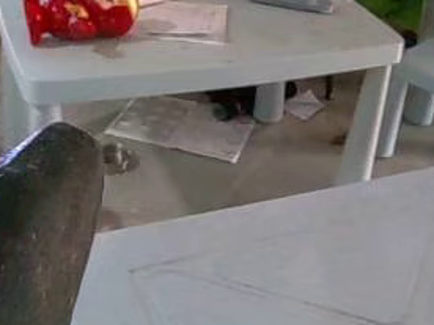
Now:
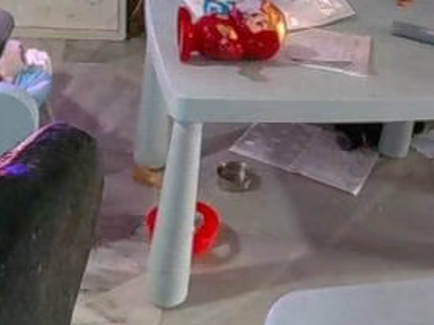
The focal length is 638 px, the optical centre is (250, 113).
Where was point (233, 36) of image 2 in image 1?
[83, 15]
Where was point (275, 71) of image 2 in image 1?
[132, 47]
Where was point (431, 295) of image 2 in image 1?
[220, 225]
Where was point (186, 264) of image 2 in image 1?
hidden
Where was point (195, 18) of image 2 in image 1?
out of view
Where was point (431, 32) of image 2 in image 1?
out of view
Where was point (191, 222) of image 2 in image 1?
hidden
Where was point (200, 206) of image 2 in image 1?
hidden
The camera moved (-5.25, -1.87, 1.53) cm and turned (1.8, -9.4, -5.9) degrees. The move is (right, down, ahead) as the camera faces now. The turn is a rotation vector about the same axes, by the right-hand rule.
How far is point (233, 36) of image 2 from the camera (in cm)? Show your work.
Match in image 1: (83, 15)
Lens distortion: small
Corrected for the turn = (83, 15) rotated by (-1.8, 9.4, 5.9) degrees = (201, 27)
Disparity in x = 201 - 233 = -32 px
Pixels from centre = 201 - 250 = -49 px
Depth = (focal length × move right - pixels from centre × move ahead) / disparity = (638 × (-5.25) - (-49) × 1.53) / (-32) = (-3349.5 - (-74.97)) / (-32) = -3274.53 / (-32) = 102.3 cm
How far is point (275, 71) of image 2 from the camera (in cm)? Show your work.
Match in image 1: (132, 47)
Lens distortion: small
Corrected for the turn = (132, 47) rotated by (-1.8, 9.4, 5.9) degrees = (244, 62)
Disparity in x = 244 - 275 = -31 px
Pixels from centre = 244 - 250 = -6 px
Depth = (focal length × move right - pixels from centre × move ahead) / disparity = (638 × (-5.25) - (-6) × 1.53) / (-31) = (-3349.5 - (-9.18)) / (-31) = -3340.32 / (-31) = 107.8 cm
